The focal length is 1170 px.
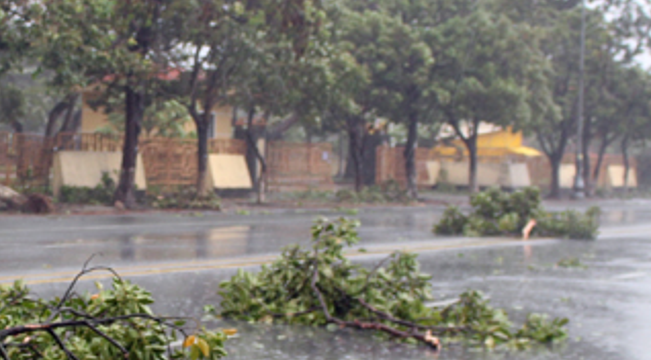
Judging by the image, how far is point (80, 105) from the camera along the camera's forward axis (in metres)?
45.1

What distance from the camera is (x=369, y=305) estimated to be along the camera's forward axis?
10.5 metres

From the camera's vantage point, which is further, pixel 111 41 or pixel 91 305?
pixel 111 41

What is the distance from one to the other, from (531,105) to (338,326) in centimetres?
3892

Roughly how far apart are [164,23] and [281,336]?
2218 cm

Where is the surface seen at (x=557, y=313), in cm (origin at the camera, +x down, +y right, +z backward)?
(137, 236, -1205)

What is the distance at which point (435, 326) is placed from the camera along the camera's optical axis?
10.3 m

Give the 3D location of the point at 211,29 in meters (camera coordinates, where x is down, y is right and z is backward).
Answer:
(-4.00, -3.02, -31.07)

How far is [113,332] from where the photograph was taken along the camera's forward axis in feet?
20.8

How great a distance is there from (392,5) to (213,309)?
33188 mm

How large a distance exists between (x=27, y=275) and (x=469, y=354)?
18.9 ft

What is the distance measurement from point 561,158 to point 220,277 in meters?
51.7

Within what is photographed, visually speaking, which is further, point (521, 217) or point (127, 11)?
point (127, 11)

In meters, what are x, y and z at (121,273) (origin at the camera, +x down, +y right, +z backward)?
(1.11, -2.43, -13.86)

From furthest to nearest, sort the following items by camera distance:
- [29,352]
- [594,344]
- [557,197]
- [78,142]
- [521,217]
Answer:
[557,197]
[78,142]
[521,217]
[594,344]
[29,352]

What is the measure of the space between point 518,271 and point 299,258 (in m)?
6.19

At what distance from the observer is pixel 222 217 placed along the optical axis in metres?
28.4

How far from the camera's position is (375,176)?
52.9 meters

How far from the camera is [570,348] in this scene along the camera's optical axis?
976 cm

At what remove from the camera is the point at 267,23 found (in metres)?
32.0

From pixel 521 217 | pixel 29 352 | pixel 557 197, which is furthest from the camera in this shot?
pixel 557 197

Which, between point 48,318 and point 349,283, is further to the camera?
point 349,283

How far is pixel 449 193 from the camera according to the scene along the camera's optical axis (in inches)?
2109
